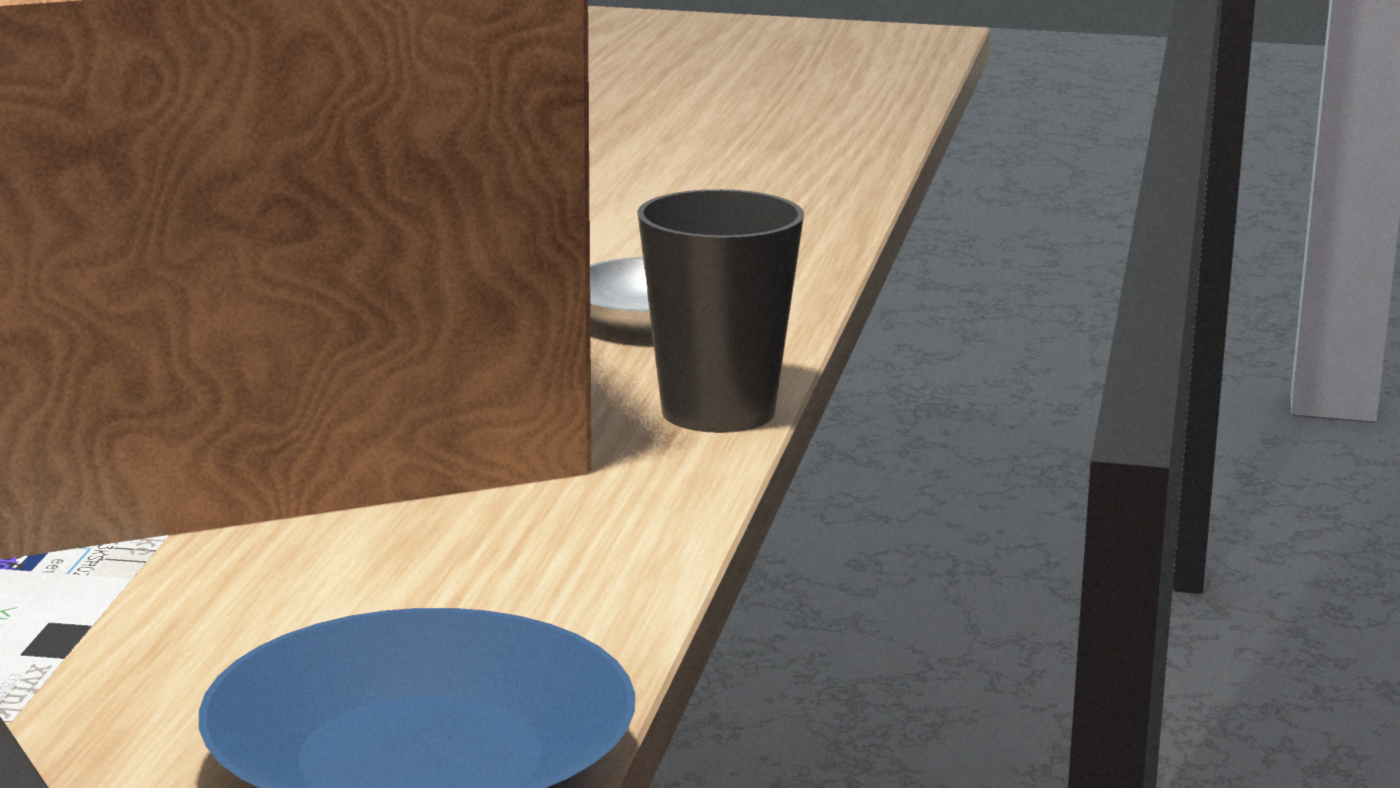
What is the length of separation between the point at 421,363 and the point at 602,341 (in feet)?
0.776

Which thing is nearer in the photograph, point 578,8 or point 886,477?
point 578,8

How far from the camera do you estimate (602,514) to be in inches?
44.37

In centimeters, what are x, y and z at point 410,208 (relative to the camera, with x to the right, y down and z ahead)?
(-12.6, -8.1, 109.2)

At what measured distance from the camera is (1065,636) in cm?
271.3

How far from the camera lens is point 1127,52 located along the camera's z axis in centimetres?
532.8

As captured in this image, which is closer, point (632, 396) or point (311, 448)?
point (311, 448)

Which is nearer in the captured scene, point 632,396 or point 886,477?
point 632,396

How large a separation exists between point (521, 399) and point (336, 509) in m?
0.097

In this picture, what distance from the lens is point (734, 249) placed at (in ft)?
3.859

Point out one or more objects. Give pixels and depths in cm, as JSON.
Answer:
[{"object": "cup", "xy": [719, 302], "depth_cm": 118.9}]

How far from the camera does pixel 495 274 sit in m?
1.118

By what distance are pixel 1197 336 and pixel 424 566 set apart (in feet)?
5.801

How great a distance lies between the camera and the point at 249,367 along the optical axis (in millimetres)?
1089

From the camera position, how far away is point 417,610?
3.203 ft

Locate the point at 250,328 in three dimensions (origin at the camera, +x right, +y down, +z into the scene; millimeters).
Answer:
(-195, -28, 1083)

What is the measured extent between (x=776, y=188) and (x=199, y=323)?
61.8 centimetres

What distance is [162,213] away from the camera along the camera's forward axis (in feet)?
3.448
